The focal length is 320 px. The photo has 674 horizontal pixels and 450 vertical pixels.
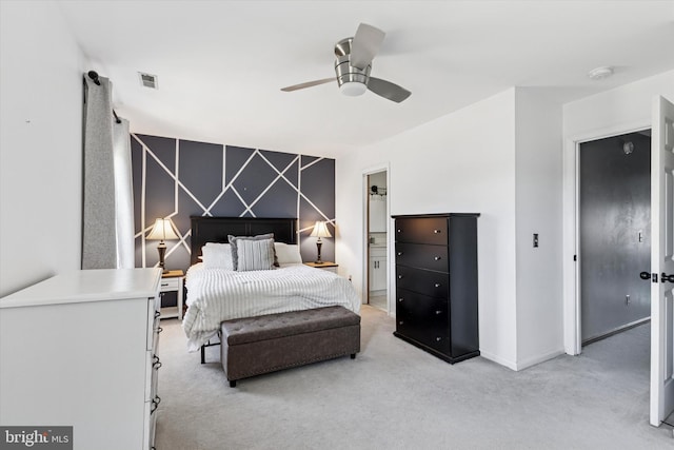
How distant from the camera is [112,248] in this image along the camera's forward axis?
7.90ft

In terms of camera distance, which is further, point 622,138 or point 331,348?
point 622,138

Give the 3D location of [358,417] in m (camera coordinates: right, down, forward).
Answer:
(0.14, 1.26, 2.10)

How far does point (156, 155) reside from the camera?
4.49m

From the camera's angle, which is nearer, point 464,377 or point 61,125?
point 61,125

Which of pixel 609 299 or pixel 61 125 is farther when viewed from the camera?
pixel 609 299

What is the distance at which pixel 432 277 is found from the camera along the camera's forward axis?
314cm

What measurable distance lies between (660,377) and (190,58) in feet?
12.4

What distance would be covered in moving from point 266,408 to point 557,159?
3.37 meters

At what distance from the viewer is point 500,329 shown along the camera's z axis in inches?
116

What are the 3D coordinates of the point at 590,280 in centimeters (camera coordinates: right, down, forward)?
(272, 60, 345)

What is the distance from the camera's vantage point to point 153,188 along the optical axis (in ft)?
14.7

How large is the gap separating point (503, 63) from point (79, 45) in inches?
117

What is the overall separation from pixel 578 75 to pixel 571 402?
2.48 m

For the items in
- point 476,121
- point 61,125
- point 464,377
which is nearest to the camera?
point 61,125

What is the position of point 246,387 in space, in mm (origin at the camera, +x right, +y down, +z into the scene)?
(-702, 1264, 2510)

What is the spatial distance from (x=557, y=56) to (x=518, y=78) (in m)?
0.36

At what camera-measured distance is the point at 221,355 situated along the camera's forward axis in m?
2.70

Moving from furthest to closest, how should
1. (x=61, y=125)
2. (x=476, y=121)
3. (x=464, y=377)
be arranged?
(x=476, y=121) > (x=464, y=377) > (x=61, y=125)

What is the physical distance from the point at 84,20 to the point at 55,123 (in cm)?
68

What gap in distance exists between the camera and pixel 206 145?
4.79m

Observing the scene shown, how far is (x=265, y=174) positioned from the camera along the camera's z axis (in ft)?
17.0

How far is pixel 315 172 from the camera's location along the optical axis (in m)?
5.62
